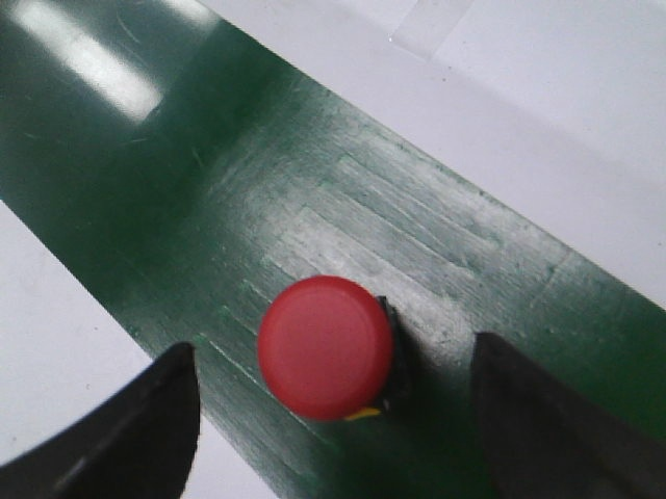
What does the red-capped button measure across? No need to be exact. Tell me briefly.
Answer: About 4 centimeters.
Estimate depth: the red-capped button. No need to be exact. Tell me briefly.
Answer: Looks like 13 centimeters.
